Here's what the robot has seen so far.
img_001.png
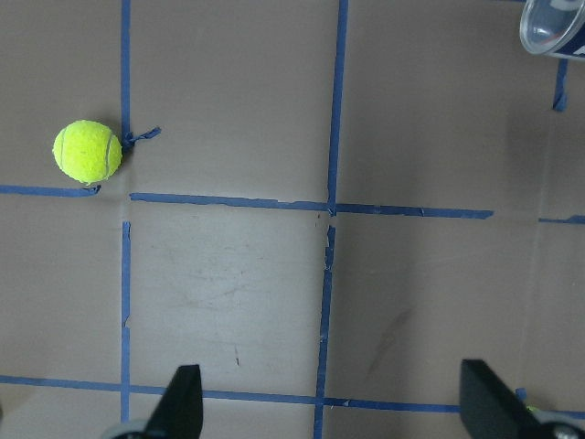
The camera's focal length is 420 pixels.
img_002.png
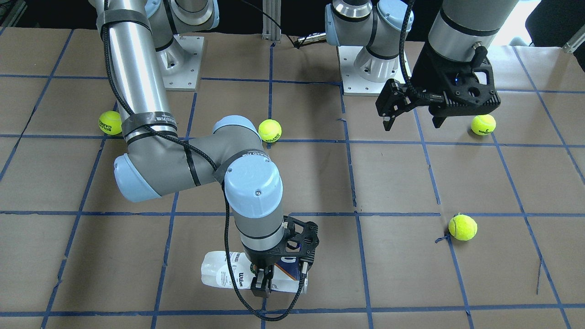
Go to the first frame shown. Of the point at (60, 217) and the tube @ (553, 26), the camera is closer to the tube @ (553, 26).
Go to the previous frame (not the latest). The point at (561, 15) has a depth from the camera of 0.39 m.
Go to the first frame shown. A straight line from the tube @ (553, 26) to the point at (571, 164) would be 0.16 m long.
